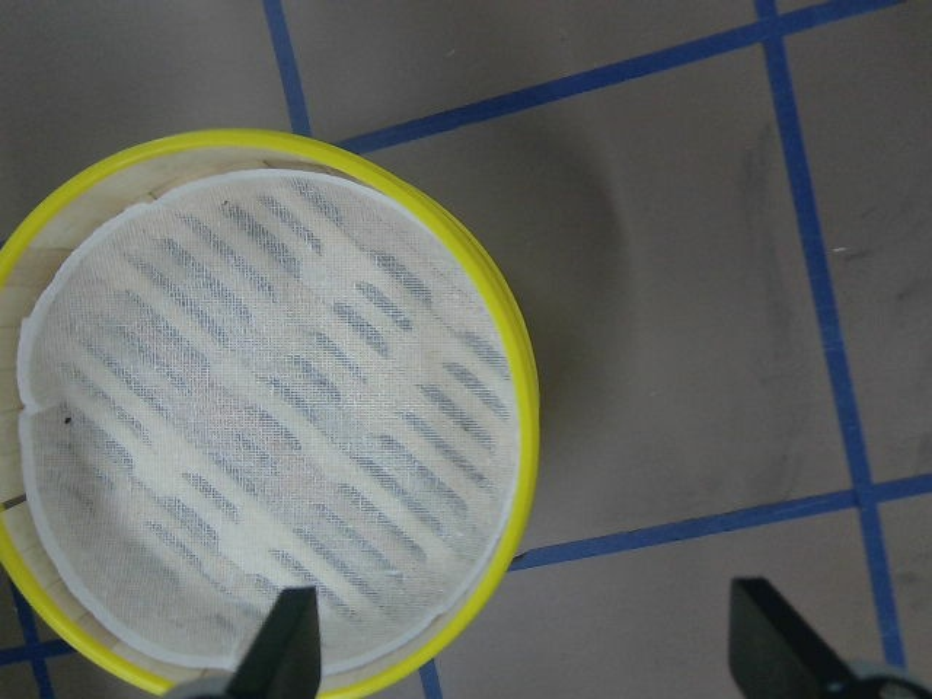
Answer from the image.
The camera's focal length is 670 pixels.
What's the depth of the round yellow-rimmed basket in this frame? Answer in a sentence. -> Measured from the camera, the round yellow-rimmed basket is 248 millimeters away.
